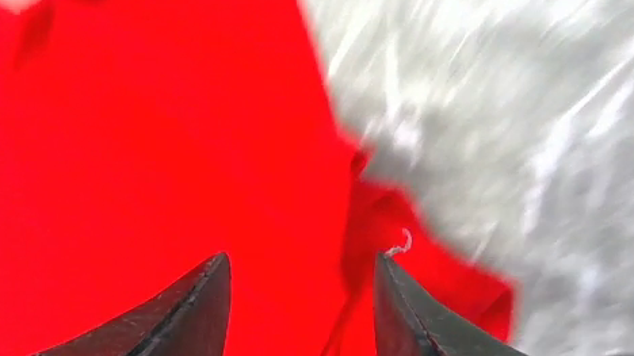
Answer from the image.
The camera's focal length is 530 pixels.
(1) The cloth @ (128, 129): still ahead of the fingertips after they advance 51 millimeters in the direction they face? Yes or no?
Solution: yes
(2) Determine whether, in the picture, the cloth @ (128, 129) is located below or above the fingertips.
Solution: above
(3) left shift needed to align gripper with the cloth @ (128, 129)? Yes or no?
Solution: yes
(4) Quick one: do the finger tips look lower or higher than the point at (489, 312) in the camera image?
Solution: higher
